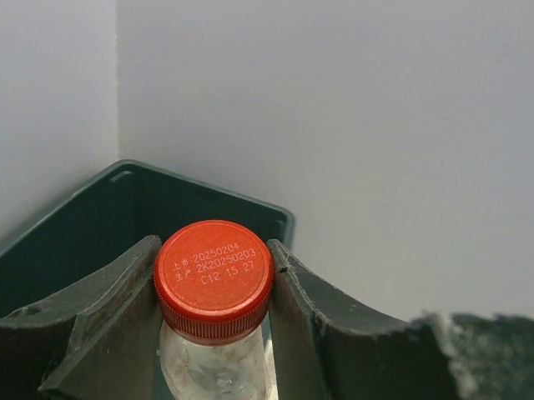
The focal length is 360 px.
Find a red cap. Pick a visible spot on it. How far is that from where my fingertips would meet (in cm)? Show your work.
Where the fingertips would meet: pixel (214, 245), depth ~ 14.9 cm
Red cap: pixel (214, 260), depth ~ 11.6 cm
Forward = object depth - fingertip depth = 11.6 - 14.9 = -3.3 cm
Right of the fingertips ~ 0.1 cm
Down from the fingertips ~ 0.1 cm
Distance = sqrt(forward**2 + right**2 + down**2) = sqrt((-3.3)**2 + 0.1**2 + 0.1**2) = 3.3 cm
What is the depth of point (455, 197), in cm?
46.4
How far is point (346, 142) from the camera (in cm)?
46.7
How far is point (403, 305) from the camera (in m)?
0.581
